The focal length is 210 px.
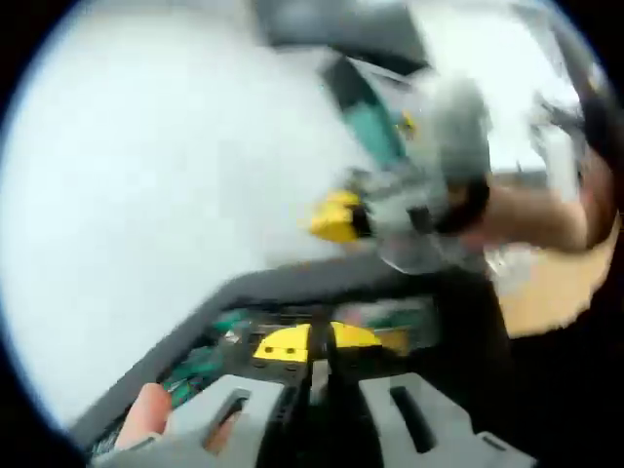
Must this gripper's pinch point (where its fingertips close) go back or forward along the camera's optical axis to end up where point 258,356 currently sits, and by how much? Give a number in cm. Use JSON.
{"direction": "back", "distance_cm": 5.1}

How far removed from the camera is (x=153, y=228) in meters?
0.457

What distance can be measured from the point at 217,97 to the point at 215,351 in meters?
0.959

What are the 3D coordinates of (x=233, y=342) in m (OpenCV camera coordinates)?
(-0.122, 0.160, 0.257)

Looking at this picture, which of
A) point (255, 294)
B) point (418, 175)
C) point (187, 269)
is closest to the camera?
point (418, 175)

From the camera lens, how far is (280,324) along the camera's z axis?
0.266 m

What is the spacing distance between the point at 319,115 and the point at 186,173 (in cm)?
122.6

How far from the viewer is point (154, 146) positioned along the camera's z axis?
468 mm

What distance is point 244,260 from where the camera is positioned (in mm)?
729

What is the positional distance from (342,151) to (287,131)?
67.3 cm

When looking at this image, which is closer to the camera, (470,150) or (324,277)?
(470,150)

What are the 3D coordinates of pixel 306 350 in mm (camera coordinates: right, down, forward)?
(-4, 50, 79)

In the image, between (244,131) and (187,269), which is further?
(244,131)

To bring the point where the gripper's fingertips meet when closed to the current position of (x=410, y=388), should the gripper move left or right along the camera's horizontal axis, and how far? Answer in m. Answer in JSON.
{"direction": "right", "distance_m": 0.034}

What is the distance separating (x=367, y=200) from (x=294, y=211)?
0.846 metres

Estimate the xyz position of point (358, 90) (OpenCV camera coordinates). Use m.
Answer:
(0.189, -0.651, 0.760)

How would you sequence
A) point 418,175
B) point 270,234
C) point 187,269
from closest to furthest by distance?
point 418,175, point 187,269, point 270,234

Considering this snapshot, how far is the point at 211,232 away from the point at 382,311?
1.989ft

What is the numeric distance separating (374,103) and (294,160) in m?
0.542

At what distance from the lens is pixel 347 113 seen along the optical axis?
2.937 ft

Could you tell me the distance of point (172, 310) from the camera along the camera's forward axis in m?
0.457

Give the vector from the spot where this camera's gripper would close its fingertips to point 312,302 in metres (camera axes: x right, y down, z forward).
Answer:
(-0.003, 0.047, 0.158)

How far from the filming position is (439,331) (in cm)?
15.3

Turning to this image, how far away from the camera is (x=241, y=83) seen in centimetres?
82.8

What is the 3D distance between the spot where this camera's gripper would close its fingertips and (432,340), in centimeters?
11.9

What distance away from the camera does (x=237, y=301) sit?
364 mm

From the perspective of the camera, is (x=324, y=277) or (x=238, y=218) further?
(x=238, y=218)
